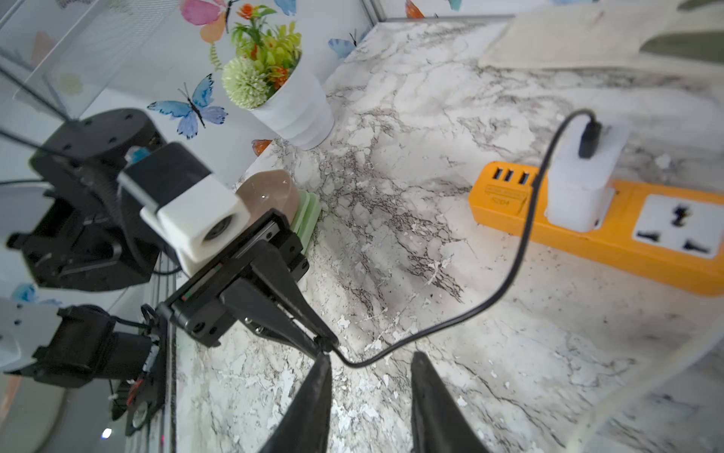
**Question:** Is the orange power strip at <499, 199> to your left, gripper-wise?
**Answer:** Nope

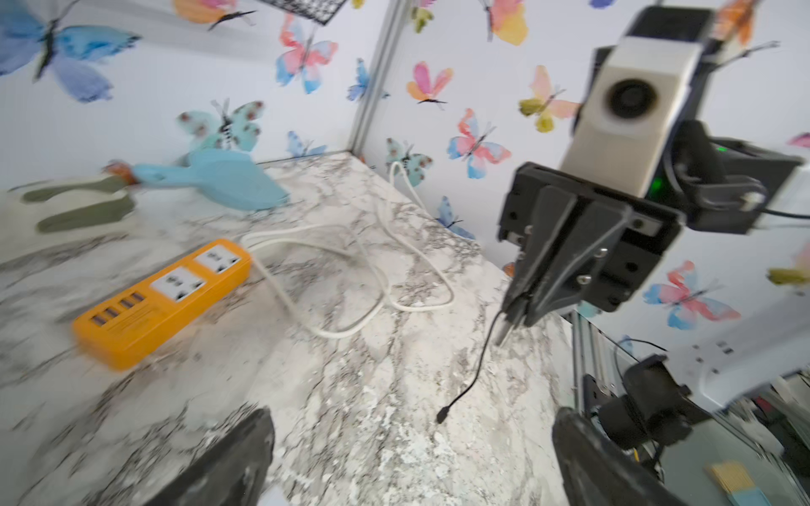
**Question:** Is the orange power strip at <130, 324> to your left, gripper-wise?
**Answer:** Yep

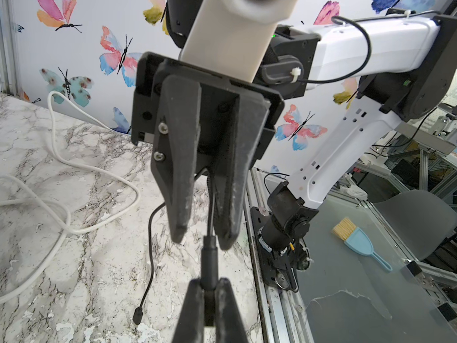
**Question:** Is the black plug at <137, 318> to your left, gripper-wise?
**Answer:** Yep

